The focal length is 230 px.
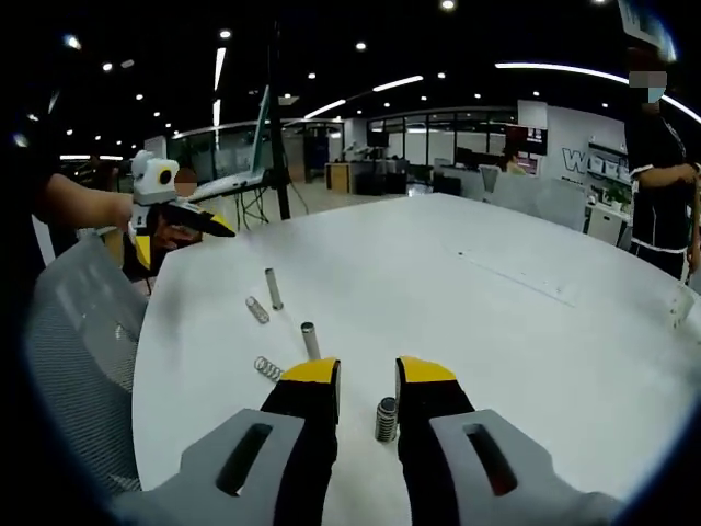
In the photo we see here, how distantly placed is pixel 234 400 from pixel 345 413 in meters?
0.106

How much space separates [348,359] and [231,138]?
6176 millimetres

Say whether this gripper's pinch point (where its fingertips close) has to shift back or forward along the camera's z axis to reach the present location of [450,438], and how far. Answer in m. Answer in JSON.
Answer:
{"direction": "back", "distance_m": 0.079}

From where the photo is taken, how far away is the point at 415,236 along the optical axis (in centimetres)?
56.2

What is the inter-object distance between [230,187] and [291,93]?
18.020 feet

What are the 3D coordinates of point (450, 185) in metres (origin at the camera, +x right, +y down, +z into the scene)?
(1.925, -1.531, 4.493)

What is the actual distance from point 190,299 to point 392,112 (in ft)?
21.493

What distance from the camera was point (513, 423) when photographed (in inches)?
5.11

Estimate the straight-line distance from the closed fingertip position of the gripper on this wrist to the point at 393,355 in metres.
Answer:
0.114

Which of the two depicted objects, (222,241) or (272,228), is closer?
(222,241)

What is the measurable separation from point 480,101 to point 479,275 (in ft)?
19.622

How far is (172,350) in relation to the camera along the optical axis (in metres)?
0.208

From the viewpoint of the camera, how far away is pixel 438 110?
4818 mm

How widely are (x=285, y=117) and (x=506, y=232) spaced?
5.958 m

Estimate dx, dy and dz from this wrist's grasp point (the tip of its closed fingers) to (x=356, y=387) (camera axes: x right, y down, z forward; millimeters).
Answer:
(-7, 58, 66)

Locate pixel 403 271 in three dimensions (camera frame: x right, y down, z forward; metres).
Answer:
(0.076, 0.023, 0.399)

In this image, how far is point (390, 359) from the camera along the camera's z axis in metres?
0.222

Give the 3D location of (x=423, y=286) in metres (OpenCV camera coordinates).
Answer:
(0.099, 0.044, 0.352)

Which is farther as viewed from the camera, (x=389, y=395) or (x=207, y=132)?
(x=207, y=132)

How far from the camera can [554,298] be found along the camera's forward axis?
0.934 ft

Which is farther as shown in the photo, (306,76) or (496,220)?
(306,76)

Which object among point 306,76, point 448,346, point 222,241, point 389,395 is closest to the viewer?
point 389,395

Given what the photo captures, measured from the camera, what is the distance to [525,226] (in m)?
0.664

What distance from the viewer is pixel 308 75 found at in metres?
3.636

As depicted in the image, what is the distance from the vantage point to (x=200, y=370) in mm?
191

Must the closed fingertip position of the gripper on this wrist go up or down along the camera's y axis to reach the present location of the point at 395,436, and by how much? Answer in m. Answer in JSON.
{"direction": "down", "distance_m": 0.080}

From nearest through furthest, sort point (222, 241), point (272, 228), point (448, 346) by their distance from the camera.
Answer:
point (448, 346)
point (222, 241)
point (272, 228)
